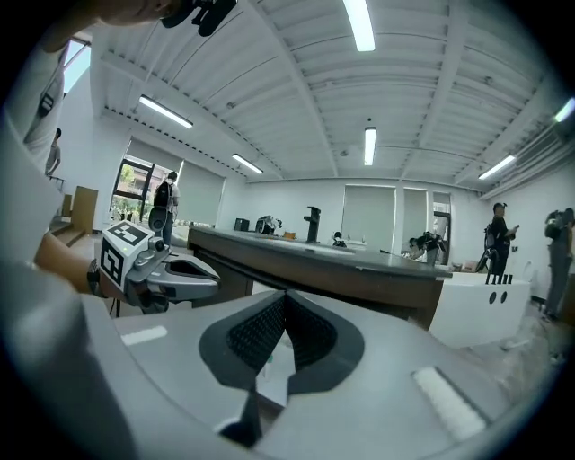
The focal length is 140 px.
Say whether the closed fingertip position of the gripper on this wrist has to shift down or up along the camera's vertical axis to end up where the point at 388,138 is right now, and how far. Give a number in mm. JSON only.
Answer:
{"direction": "up", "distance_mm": 1827}

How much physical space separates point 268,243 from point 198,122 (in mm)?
3807

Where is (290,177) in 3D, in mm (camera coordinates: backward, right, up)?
(-4780, 118, 1725)

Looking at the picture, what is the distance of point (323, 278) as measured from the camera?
0.248m

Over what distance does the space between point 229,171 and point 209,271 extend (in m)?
5.755

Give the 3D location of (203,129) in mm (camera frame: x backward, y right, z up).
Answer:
(-2676, -2103, 2387)

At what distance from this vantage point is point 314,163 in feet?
12.827

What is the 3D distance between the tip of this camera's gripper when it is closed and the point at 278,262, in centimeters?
19.2

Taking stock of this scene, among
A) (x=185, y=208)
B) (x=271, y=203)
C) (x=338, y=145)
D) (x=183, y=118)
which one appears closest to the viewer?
(x=183, y=118)

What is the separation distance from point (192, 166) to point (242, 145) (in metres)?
2.298

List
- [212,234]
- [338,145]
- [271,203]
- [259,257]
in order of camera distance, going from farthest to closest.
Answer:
1. [271,203]
2. [338,145]
3. [212,234]
4. [259,257]

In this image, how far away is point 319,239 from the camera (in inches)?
168.48

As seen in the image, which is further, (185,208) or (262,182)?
(262,182)

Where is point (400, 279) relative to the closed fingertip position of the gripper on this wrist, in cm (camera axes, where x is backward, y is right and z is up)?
(-7.9, 20.1, -4.2)

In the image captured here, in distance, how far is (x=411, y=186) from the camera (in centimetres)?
316.8

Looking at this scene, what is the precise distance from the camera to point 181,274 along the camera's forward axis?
0.549 ft

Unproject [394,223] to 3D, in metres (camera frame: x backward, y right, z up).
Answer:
(-3.379, 3.149, 0.047)

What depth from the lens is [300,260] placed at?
0.273m

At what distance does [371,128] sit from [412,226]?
3116 millimetres

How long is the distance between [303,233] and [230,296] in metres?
3.920

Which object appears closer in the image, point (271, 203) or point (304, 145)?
point (304, 145)

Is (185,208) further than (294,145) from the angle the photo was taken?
Yes

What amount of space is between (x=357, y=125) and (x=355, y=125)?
0.034 meters

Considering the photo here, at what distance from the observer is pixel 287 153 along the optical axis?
3498mm

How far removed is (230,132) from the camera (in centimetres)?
263.3

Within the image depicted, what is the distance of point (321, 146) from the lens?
9.803ft

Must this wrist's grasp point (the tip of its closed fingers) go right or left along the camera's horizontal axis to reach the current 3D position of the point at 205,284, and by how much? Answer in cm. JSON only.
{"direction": "left", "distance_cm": 11.1}
